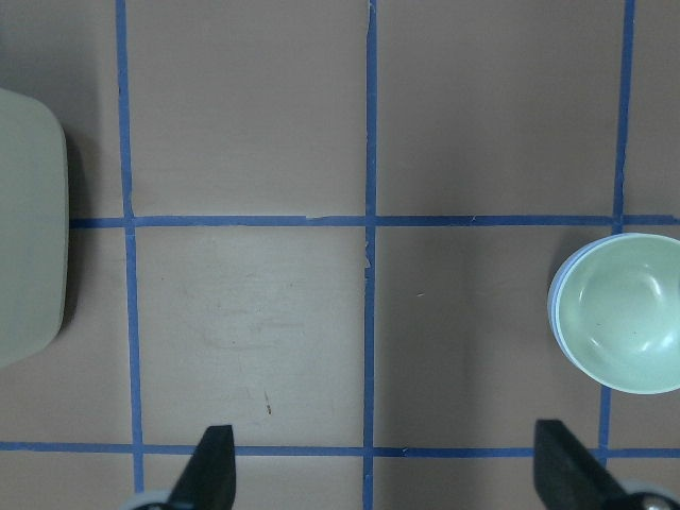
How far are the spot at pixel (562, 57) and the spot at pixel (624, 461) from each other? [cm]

41.7 cm

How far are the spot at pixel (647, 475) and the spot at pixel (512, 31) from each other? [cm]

47.5 cm

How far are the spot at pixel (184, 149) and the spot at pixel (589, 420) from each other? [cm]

49.7 cm

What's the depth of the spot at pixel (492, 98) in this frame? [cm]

47.0 cm

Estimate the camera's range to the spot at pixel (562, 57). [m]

0.462 m

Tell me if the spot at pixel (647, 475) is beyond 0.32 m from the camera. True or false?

true

